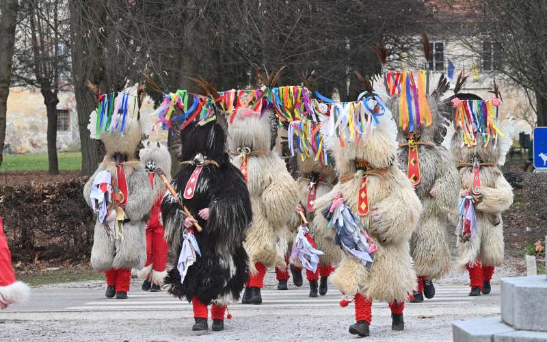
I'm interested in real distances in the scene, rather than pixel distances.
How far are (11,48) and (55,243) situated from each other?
5162 millimetres

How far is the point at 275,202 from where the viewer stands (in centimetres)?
2195

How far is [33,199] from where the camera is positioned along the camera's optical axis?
29687 millimetres

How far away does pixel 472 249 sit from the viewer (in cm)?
2330

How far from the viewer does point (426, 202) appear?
21.4 m

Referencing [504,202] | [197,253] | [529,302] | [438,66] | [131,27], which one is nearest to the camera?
[529,302]

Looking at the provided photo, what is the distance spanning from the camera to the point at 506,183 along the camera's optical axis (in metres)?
23.7

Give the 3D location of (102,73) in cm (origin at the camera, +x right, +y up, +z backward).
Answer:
(-281, 161, -3191)

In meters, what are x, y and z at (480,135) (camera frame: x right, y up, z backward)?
(2.52, 0.44, -23.56)

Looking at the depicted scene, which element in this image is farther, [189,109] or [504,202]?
[504,202]

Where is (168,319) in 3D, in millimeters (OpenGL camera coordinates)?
(-1080, -1524, -19922)

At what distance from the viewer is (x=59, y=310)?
21734 mm

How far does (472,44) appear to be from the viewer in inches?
1750

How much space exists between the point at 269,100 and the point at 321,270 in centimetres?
253

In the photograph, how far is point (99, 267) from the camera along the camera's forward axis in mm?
23250

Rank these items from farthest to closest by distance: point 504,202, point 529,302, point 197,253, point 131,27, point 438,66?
point 438,66 > point 131,27 > point 504,202 > point 197,253 > point 529,302

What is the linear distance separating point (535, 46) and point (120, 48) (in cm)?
842

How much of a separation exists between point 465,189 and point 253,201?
9.58 ft

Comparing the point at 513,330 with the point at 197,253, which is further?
the point at 197,253

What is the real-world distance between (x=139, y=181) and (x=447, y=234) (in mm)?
3919

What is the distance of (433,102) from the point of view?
845 inches

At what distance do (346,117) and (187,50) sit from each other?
17.3 meters

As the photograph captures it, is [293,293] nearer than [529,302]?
No
